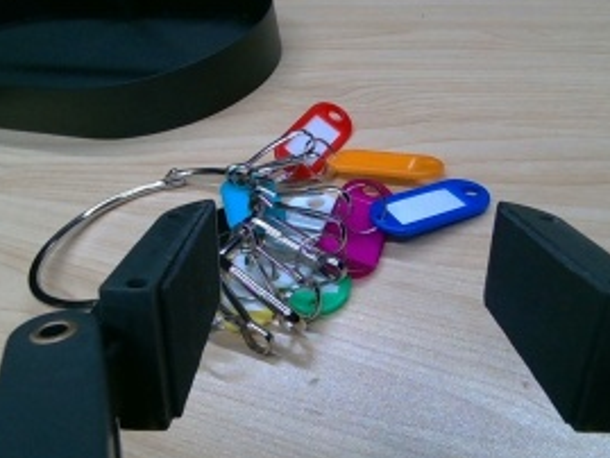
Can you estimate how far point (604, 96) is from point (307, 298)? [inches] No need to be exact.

7

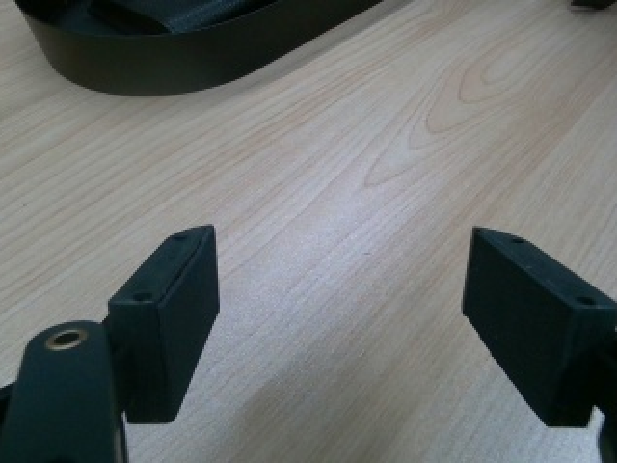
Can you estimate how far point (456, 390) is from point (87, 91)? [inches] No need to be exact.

8

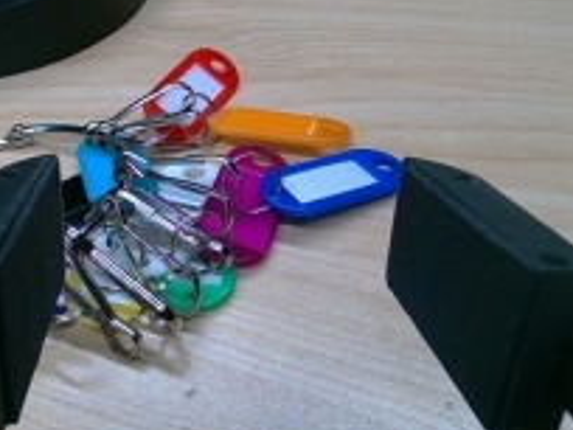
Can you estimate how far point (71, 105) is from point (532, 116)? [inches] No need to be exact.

6

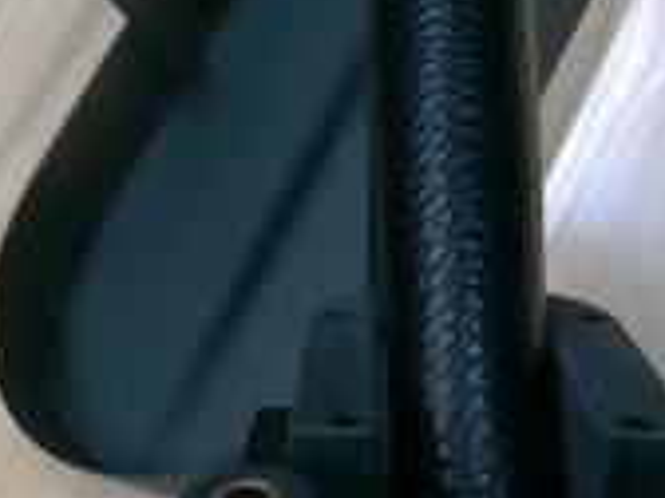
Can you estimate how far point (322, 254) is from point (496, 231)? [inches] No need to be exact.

8

